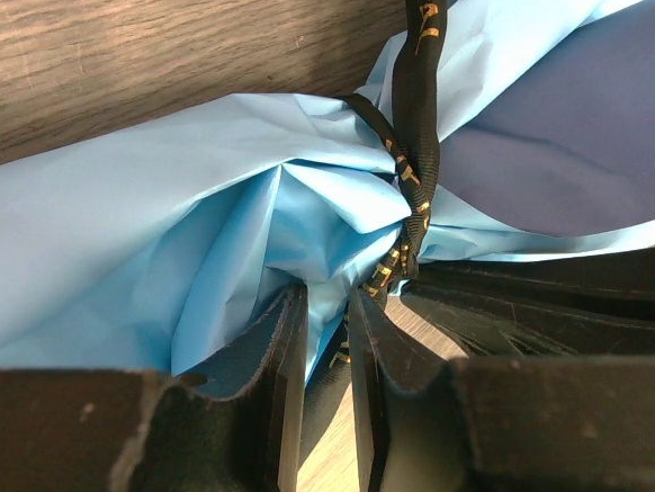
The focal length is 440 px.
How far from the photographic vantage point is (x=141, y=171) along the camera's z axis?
9.3 centimetres

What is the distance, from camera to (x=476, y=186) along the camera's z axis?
0.145 meters

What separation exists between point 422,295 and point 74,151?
10.9cm

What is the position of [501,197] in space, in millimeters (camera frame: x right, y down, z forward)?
(57, -16, 144)

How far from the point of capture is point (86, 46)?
0.106 meters

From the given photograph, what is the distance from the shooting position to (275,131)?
108 millimetres

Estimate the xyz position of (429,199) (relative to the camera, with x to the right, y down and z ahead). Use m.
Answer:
(0.031, -0.014, 0.134)

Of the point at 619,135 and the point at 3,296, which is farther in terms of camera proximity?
the point at 619,135

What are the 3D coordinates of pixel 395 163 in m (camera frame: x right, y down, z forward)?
(0.020, -0.024, 0.130)

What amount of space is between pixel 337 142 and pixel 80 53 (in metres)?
0.065

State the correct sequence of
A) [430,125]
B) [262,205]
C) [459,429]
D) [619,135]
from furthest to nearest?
[619,135]
[430,125]
[262,205]
[459,429]

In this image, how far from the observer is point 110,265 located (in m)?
0.092

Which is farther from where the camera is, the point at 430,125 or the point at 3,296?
the point at 430,125

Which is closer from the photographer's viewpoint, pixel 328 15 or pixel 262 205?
pixel 262 205

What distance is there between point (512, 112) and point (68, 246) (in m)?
0.147

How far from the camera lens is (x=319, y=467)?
24.9 centimetres

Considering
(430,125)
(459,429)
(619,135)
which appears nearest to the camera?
(459,429)

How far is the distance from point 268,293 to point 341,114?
0.059 meters

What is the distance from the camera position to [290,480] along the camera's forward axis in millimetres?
105

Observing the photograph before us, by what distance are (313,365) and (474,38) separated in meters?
0.119

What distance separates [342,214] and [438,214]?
1.59 inches

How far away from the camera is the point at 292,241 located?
0.423ft

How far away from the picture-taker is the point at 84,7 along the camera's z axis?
103mm
